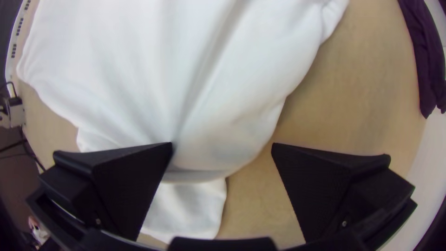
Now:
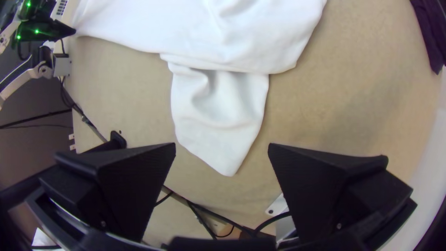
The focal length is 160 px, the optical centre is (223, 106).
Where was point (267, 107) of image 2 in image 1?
[226, 209]
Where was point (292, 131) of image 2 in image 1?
[255, 223]
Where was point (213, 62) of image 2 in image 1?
hidden
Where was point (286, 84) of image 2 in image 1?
[248, 189]
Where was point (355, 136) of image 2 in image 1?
hidden
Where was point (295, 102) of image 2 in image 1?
[259, 203]
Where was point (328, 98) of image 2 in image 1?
hidden
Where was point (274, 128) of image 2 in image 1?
[235, 223]
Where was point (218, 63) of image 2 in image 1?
hidden
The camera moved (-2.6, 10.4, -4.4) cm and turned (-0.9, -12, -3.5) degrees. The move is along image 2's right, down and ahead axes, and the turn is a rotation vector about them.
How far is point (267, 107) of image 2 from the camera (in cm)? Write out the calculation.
Match in image 1: (226, 209)
Lens distortion: too large to triangulate
Depth ≈ 18.3 cm
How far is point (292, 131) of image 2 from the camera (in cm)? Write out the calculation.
Match in image 1: (255, 223)
Lens distortion: too large to triangulate
Depth ≈ 18.0 cm
